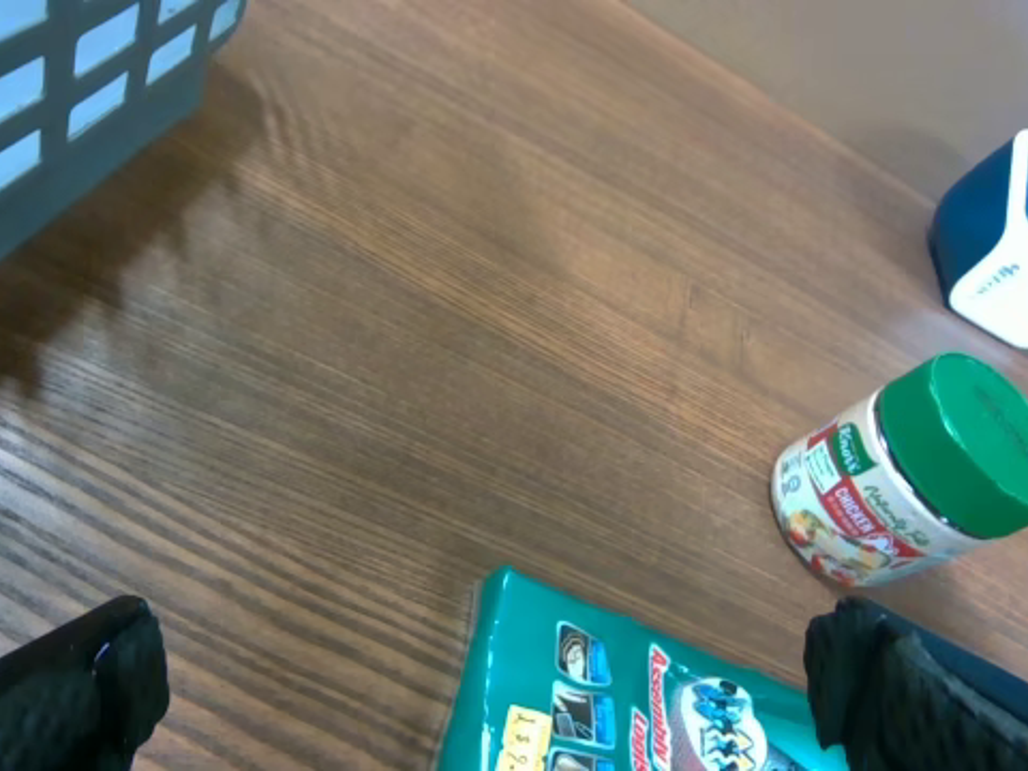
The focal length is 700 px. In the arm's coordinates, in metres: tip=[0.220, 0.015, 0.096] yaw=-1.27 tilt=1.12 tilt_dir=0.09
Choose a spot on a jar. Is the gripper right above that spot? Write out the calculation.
Jar: at (934, 470)
Where the gripper would land: (314, 747)
Gap right in the image ≈ 0.184 m
Gap up in the image ≈ 0.087 m
Image right, in the arm's axes = (cos(yaw), sin(yaw)) = (cos(-1.27), sin(-1.27)) = (0.296, -0.955)
Image up, in the arm's axes = (-sin(yaw), cos(yaw)) = (0.955, 0.296)
Move = gap right × image right + gap up × image up = 0.184 × (0.296, -0.955) + 0.087 × (0.955, 0.296) = (0.138, -0.150) m
Target = tip + move = (0.220, 0.015) + (0.138, -0.150) = (0.358, -0.135) m
Length of the move = √(0.138² + (-0.150)²) = 0.204 m
Lined up (within 0.02 m)? 0.204 ≥ 0.02, so no
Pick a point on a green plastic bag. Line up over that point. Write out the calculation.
Green plastic bag: at (587, 697)
Where the gripper would land: (314, 747)
Gap right in the image ≈ 0.071 m
Gap up in the image ≈ 0.014 m
Image right, in the arm's axes = (cos(yaw), sin(yaw)) = (cos(-1.27), sin(-1.27)) = (0.296, -0.955)
Image up, in the arm's axes = (-sin(yaw), cos(yaw)) = (0.955, 0.296)
Move = gap right × image right + gap up × image up = 0.071 × (0.296, -0.955) + 0.014 × (0.955, 0.296) = (0.034, -0.064) m
Target = tip + move = (0.220, 0.015) + (0.034, -0.064) = (0.254, -0.049) m
Length of the move = √(0.034² + (-0.064)²) = 0.072 m
Lined up already (within 0.02 m)? 0.072 ≥ 0.02, so no
